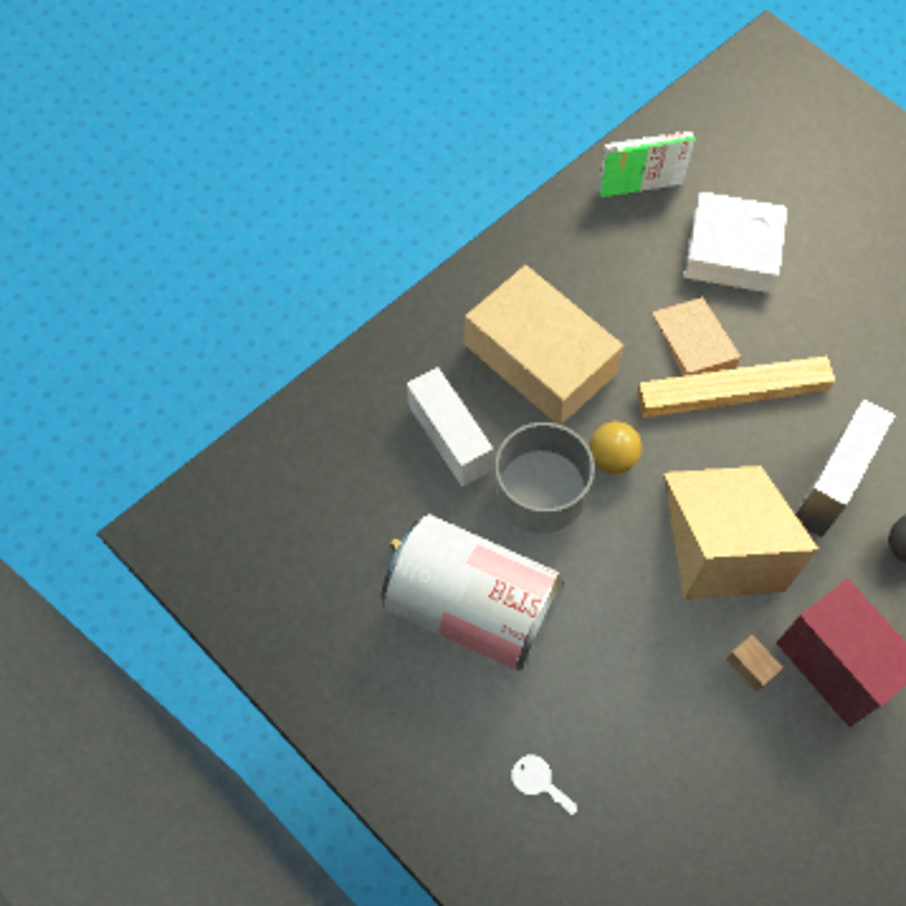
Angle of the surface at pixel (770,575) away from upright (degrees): 0
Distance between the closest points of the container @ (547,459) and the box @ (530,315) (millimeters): 22
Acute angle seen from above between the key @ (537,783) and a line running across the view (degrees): 50
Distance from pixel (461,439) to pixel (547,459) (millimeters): 74
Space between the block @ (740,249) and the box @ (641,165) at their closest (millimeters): 30
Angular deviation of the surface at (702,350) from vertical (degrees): 79
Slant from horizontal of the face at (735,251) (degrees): 1
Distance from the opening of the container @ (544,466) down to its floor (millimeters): 39
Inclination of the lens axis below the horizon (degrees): 63
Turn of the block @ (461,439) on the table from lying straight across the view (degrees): 59
